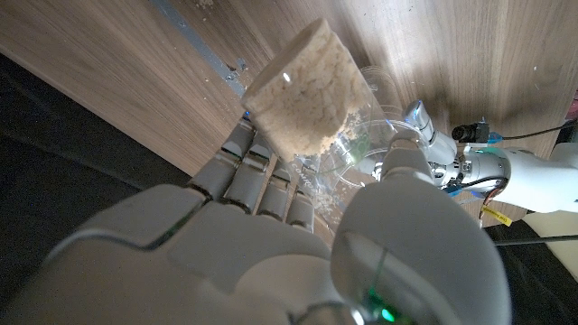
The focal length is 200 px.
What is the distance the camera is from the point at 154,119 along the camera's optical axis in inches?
15.39

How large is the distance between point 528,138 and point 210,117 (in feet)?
2.118

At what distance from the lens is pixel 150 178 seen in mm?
440

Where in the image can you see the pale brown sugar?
(302, 90)

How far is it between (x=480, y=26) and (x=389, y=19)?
12.4 centimetres

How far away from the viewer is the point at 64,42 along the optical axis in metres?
0.292

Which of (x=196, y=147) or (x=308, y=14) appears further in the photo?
(x=196, y=147)

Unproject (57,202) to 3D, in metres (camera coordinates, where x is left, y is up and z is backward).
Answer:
(0.366, -0.048, -0.312)

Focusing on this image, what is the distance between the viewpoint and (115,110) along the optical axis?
37.8 cm

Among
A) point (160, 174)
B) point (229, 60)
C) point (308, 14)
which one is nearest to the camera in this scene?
point (308, 14)

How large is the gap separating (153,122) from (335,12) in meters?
0.371

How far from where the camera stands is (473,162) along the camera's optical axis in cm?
30.7

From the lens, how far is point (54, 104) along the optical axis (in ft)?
1.154

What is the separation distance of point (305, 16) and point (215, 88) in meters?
0.177

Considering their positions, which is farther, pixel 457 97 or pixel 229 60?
pixel 457 97

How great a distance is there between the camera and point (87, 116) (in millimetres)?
383

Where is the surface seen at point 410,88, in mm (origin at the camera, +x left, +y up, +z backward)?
(-197, 126, -336)

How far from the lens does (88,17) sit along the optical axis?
0.269 metres
